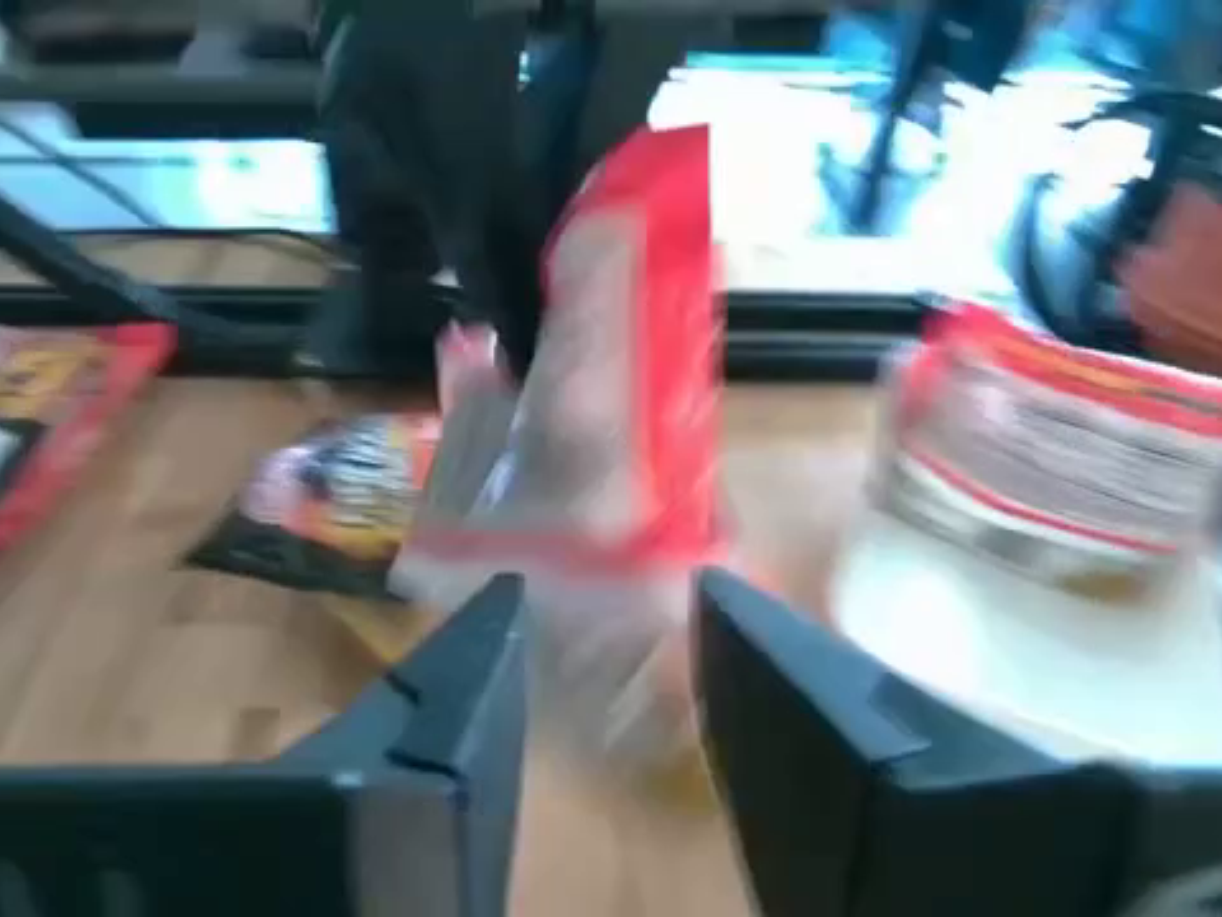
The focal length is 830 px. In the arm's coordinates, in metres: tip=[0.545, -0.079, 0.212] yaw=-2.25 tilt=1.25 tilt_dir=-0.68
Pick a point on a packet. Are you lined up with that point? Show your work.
Packet: at (1075, 457)
Where the gripper would land if it went straight down: below the image
Error right in the image ≈ 0.215 m
Error up in the image ≈ 0.194 m
Image right, in the arm's axes = (cos(yaw), sin(yaw)) = (cos(-2.25), sin(-2.25)) = (-0.628, -0.778)
Image up, in the arm's axes = (-sin(yaw), cos(yaw)) = (0.778, -0.628)
Move = error right × image right + error up × image up = 0.215 × (-0.628, -0.778) + 0.194 × (0.778, -0.628) = (0.016, -0.289) m
Goal = tip + move = (0.545, -0.079) + (0.016, -0.289) = (0.561, -0.368) m
Length of the move = √(0.016² + (-0.289)²) = 0.289 m
Lined up (within 0.02 m)? 0.289 ≥ 0.02, so no
